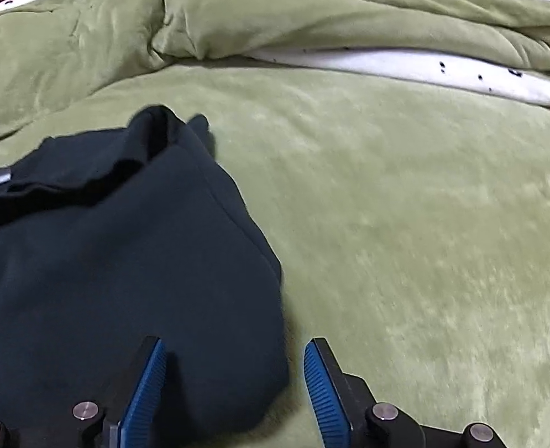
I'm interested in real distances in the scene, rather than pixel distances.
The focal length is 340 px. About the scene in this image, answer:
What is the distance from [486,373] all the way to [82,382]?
195 millimetres

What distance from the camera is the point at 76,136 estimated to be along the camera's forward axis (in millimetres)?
327

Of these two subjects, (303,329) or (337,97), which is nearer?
(303,329)

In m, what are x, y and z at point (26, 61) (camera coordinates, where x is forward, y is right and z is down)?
(0.433, -0.420, -0.304)

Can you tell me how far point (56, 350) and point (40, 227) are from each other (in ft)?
0.336

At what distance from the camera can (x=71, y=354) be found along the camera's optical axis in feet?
0.407

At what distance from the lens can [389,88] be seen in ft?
1.185

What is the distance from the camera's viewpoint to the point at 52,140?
32.6 cm

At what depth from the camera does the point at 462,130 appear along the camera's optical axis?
0.294 metres

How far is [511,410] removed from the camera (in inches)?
4.84

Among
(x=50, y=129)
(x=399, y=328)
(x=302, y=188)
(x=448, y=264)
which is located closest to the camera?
(x=399, y=328)

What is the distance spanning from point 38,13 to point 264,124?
616mm

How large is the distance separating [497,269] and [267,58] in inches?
15.38

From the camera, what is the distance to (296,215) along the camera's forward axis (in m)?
0.228

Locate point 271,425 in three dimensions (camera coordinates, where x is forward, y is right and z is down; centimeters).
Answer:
(13.6, 0.0, 9.1)

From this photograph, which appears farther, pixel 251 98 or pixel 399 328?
pixel 251 98

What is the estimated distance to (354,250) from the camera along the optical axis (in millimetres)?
203

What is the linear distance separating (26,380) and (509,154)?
0.398 meters

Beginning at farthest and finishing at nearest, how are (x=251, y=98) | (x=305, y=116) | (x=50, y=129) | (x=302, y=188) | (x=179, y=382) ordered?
(x=50, y=129), (x=251, y=98), (x=305, y=116), (x=302, y=188), (x=179, y=382)

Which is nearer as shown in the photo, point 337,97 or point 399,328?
point 399,328

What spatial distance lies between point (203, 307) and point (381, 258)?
112 millimetres

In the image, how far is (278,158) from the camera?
0.902 ft

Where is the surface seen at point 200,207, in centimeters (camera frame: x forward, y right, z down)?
(17.2, -3.8, -0.9)
